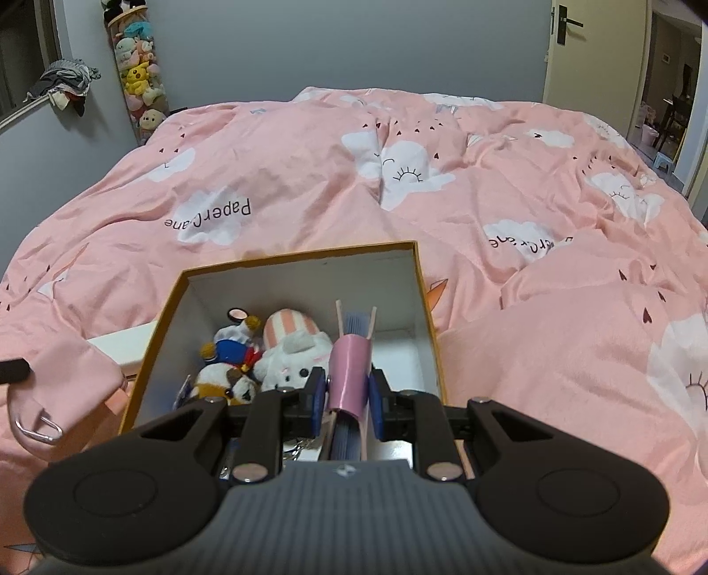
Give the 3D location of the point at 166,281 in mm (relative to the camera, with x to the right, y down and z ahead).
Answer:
(-256, -20, 414)

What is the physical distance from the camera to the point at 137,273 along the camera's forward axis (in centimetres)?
39.1

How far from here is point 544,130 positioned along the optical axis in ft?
2.415

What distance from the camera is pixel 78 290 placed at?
0.336m

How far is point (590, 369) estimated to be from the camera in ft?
0.595

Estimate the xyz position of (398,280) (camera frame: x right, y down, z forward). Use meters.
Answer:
(0.044, -0.013, 0.286)

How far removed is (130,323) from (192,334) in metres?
0.159

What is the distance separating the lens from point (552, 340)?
213 millimetres

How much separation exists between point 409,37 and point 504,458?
1949 millimetres

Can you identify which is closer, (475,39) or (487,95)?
(475,39)

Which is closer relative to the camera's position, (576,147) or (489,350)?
(489,350)

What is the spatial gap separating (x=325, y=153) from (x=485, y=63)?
1632 mm

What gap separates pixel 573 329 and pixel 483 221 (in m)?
0.261

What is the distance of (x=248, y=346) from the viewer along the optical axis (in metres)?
0.293

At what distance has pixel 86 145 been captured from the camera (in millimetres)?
1229

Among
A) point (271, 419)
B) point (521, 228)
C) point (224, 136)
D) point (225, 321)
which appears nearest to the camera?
point (271, 419)

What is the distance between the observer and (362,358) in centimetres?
13.3

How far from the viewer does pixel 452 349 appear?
0.278 metres

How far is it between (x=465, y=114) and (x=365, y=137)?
37.8 cm

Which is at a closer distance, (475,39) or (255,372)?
(255,372)

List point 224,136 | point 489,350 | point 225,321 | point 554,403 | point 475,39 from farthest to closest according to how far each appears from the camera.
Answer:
point 475,39 → point 224,136 → point 225,321 → point 489,350 → point 554,403

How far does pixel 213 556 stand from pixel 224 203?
0.513m

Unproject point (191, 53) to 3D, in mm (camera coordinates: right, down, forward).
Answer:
(-934, -1440, 1397)
